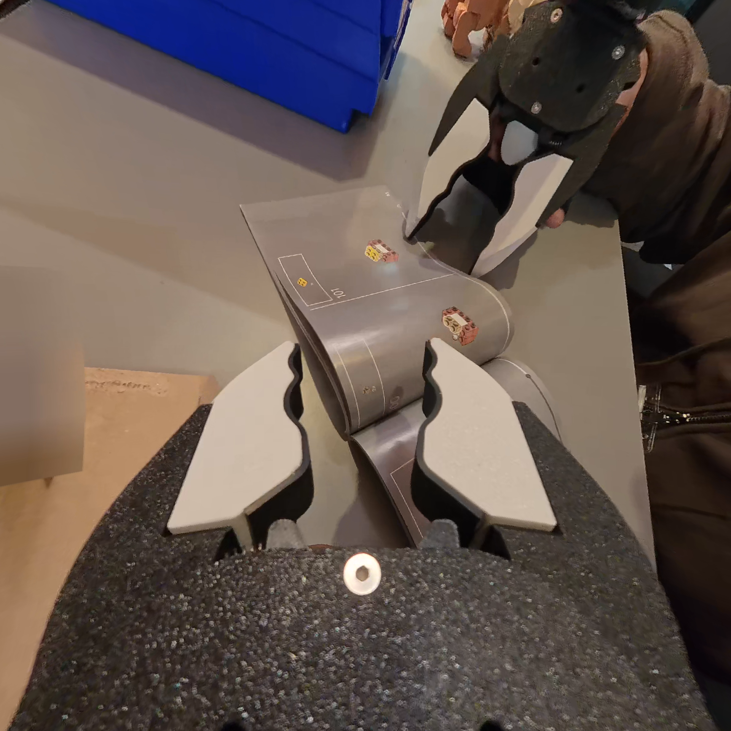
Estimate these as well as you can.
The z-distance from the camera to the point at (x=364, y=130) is 29 centimeters.
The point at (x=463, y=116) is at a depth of 20 centimeters.
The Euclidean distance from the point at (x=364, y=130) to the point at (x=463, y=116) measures 12 centimeters.
